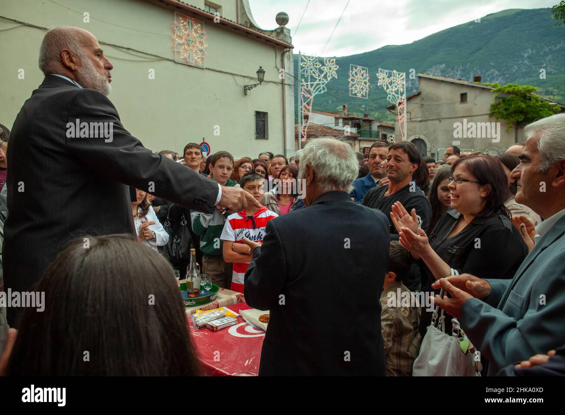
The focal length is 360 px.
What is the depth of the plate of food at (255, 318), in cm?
261.9
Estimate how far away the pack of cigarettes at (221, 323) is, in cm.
258.0
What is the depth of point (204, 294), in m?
2.990
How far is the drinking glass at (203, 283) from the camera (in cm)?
315.3
